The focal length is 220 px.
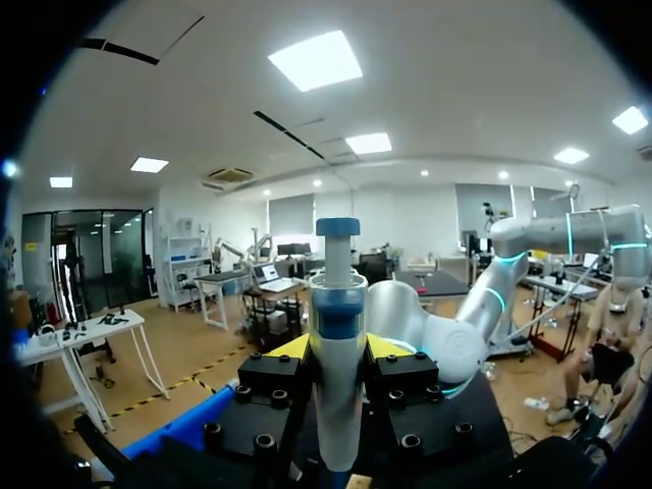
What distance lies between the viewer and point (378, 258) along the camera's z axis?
3439mm

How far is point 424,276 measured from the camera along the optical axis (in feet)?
7.75

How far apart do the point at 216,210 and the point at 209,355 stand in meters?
3.92

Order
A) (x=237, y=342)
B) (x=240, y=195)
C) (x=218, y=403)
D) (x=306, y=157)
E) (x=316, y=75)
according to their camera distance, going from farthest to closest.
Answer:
(x=240, y=195), (x=306, y=157), (x=237, y=342), (x=316, y=75), (x=218, y=403)

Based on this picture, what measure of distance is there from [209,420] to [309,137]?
304.6 centimetres

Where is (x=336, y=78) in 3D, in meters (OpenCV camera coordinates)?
(0.000, -1.461, 1.357)

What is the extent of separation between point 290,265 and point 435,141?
14.223 ft

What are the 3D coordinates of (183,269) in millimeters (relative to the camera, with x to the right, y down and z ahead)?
(-3252, 311, 3769)

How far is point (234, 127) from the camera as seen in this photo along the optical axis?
6.675 feet

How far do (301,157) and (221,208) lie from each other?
2.89 meters

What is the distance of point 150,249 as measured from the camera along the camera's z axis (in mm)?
4027

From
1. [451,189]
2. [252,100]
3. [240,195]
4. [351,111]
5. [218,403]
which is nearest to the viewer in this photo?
[218,403]

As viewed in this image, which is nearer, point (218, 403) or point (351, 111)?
point (218, 403)

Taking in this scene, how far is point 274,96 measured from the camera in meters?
1.59

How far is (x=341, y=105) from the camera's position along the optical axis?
1874 mm

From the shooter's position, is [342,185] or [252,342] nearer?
[252,342]

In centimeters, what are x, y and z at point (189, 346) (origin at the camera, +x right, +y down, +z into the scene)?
(-186.1, 116.9, 209.9)

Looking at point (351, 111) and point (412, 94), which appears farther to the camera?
point (351, 111)

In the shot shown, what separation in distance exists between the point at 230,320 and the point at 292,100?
320.4 centimetres

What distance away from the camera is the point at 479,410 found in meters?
0.39

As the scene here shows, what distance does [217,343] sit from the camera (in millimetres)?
2284

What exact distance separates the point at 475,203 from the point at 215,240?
6507 millimetres

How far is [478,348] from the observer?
233 millimetres
